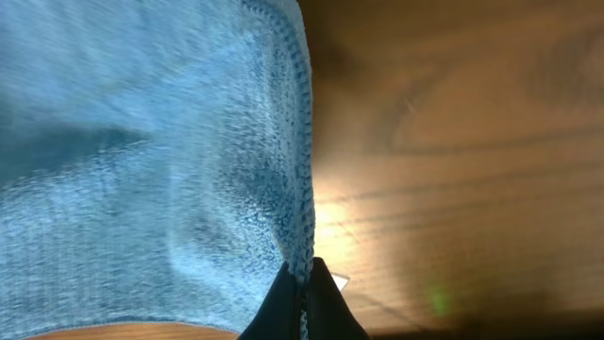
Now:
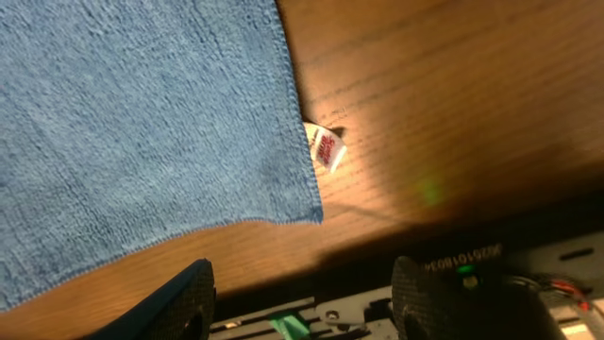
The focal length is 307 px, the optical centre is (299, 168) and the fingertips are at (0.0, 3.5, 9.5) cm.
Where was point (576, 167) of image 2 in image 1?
[560, 312]
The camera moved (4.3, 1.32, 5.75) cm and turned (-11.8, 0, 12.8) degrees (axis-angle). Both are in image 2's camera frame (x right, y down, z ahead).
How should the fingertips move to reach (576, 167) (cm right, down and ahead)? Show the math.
Same point in image 1: (560, 312)
Lens distortion: small
With the camera's turn undone = (560, 312) rotated by (11.8, 0, -12.8) degrees = (564, 185)
Shift in y = 185 - 167 = 18 px
Pixels from centre = 185 - 168 = 17 px
Depth = (focal length * move down - pixels from centre * move ahead) / shift = (307 * 1.32 - 17 * 5.75) / 18 = (405.24 - 97.75) / 18 = 307.49 / 18 = 17.1 cm
Right of the camera ≈ 15.6 cm
Down from the camera ≈ -0.1 cm
Offset = (right, down, depth) - fingertips = (15.6, -0.1, 17.1) - (0.0, 3.5, 9.5) = (15.6, -3.6, 7.6) cm
Between the fingers? no
